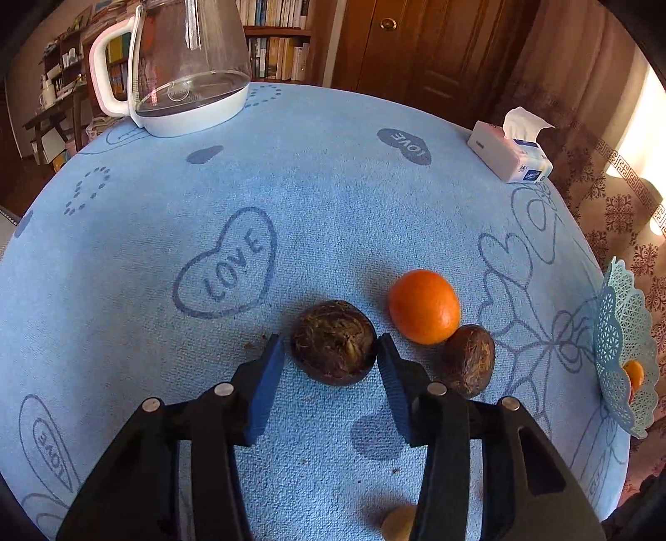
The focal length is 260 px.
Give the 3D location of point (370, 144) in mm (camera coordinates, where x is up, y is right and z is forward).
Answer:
(136, 42, 240)

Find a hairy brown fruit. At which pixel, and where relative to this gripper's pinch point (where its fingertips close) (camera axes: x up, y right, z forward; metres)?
[333, 342], offset (0.006, 0.002, -0.024)

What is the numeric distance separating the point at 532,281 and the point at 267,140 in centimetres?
27.8

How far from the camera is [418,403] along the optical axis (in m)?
0.069

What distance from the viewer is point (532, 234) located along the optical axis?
212 millimetres

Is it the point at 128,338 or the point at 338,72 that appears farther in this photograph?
the point at 338,72

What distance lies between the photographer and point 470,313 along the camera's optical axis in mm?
151

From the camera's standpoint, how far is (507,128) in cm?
23.6

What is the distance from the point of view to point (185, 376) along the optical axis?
10.6cm

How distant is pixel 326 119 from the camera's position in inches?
10.13

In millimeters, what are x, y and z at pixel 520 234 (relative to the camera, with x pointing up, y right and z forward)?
(42, 194, 206)

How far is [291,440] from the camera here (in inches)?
3.95

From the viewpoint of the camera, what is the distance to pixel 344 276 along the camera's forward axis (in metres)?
0.151

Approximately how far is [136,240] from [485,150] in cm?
40.1

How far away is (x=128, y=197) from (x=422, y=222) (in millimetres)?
240

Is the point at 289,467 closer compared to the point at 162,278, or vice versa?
the point at 289,467

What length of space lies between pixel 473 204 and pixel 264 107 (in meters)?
0.264

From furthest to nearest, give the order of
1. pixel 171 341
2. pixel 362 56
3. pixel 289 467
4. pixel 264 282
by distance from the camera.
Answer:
pixel 362 56
pixel 264 282
pixel 171 341
pixel 289 467

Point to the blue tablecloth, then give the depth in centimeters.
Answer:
[333,200], 18.3 centimeters

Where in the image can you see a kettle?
[183, 71]
